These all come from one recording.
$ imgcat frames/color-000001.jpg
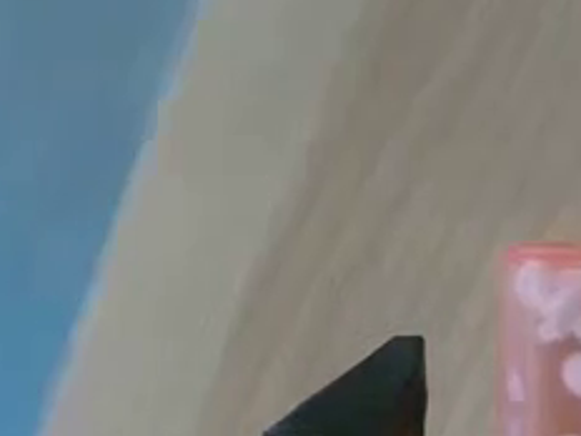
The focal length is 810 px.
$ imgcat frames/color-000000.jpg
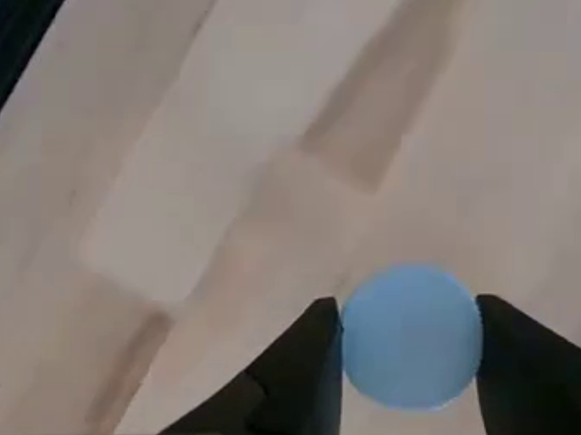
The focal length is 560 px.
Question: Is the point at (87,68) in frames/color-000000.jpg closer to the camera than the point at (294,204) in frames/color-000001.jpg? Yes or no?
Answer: No

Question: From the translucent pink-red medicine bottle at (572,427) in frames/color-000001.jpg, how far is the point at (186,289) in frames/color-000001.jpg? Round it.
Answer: 3 inches

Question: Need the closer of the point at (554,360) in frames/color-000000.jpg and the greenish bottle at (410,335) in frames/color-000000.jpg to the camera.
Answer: The point at (554,360) in frames/color-000000.jpg

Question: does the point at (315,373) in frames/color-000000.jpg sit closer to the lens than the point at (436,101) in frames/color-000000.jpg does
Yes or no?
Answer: Yes

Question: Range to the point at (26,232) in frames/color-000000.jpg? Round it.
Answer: 8 inches

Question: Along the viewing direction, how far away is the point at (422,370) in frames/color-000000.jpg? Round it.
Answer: 4 inches

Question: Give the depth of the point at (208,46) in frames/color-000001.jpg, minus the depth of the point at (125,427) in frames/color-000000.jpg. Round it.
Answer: -1 inch

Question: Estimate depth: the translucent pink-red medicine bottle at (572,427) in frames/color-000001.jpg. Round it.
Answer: 6 inches

